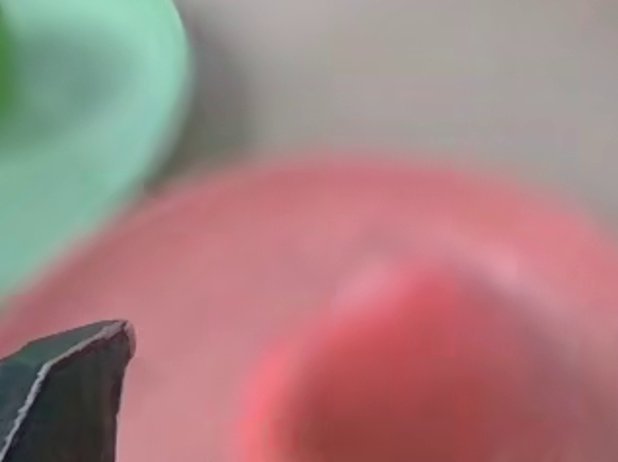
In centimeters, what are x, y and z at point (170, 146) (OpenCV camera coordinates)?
(-4.7, -2.8, 26.2)

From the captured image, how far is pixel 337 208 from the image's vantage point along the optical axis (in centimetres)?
22.9

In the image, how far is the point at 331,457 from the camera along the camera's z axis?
5.65 inches

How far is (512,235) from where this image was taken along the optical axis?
217 millimetres

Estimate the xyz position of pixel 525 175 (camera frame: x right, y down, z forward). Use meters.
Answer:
(0.070, -0.018, 0.248)

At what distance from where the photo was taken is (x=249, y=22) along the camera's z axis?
305 millimetres

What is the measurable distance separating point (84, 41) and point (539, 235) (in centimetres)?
18.7

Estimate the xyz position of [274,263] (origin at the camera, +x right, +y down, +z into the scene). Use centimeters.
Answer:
(-1.0, 0.9, 22.1)

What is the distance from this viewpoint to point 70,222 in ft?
0.773

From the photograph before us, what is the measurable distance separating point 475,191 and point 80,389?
163 mm

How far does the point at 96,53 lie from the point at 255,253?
4.72 inches

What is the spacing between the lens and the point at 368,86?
0.915 feet

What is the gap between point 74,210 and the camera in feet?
0.784

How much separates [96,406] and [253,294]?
131 mm

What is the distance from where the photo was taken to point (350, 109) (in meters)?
0.272

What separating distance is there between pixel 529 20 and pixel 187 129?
0.458ft

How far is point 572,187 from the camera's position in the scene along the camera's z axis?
243 millimetres

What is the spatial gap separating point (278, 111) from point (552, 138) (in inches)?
3.72
